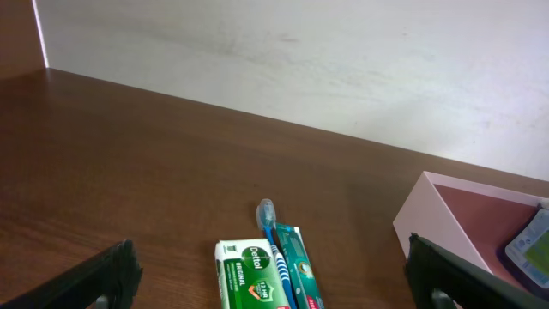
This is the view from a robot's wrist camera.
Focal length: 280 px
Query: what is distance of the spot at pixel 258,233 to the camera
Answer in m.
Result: 0.331m
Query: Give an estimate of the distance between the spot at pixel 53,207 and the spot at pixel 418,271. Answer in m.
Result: 0.358m
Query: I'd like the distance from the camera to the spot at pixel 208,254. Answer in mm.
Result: 291mm
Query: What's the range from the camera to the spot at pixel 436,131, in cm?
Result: 60.7cm
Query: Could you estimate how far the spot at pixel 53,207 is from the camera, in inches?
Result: 11.8in
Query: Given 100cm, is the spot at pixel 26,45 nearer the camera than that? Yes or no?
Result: Yes
